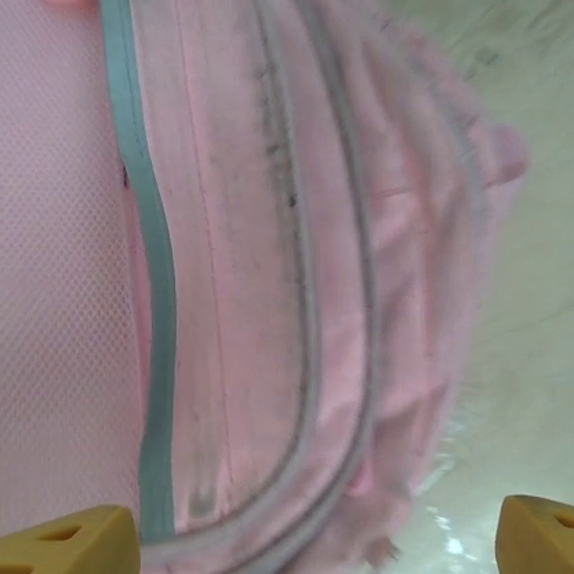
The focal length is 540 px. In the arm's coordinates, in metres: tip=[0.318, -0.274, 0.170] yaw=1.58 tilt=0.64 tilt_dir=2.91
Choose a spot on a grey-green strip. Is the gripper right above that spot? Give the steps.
Grey-green strip: at (155, 462)
Where the gripper would land: (268, 475)
Gap right in the picture ≈ -0.034 m
Gap up in the picture ≈ 0.004 m
Picture right, in the arm's axes = (cos(yaw), sin(yaw)) = (cos(1.58), sin(1.58)) = (-0.009, 1.000)
Picture up, in the arm's axes = (-sin(yaw), cos(yaw)) = (-1.000, -0.009)
Move = gap right × picture right + gap up × picture up = -0.034 × (-0.009, 1.000) + 0.004 × (-1.000, -0.009) = (-0.004, -0.034) m
Target = tip + move = (0.318, -0.274) + (-0.004, -0.034) = (0.314, -0.308) m
Distance to move = √((-0.004)² + (-0.034)²) = 0.034 m
Lined up (within 0.02 m)? 0.034 ≥ 0.02, so no
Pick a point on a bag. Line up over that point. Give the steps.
Bag: at (182, 233)
Where the gripper would land: (268, 475)
Gap right in the picture ≈ -0.029 m
Gap up in the picture ≈ 0.073 m
Picture right, in the arm's axes = (cos(yaw), sin(yaw)) = (cos(1.58), sin(1.58)) = (-0.009, 1.000)
Picture up, in the arm's axes = (-sin(yaw), cos(yaw)) = (-1.000, -0.009)
Move = gap right × picture right + gap up × picture up = -0.029 × (-0.009, 1.000) + 0.073 × (-1.000, -0.009) = (-0.073, -0.030) m
Target = tip + move = (0.318, -0.274) + (-0.073, -0.030) = (0.245, -0.304) m
Distance to move = √((-0.073)² + (-0.030)²) = 0.079 m
Lined up before the move (within 0.02 m)? 0.079 ≥ 0.02, so no
